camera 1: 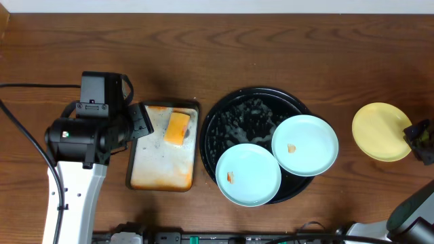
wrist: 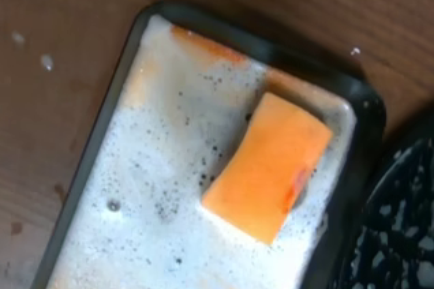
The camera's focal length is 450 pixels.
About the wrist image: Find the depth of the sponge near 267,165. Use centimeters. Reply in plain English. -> The picture puts the sponge near 267,165 at a depth of 30.4 cm.
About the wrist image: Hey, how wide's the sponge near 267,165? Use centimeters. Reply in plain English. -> The width of the sponge near 267,165 is 5.4 cm.
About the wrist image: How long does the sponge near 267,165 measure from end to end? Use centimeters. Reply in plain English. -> At full length, the sponge near 267,165 measures close to 9.5 cm.
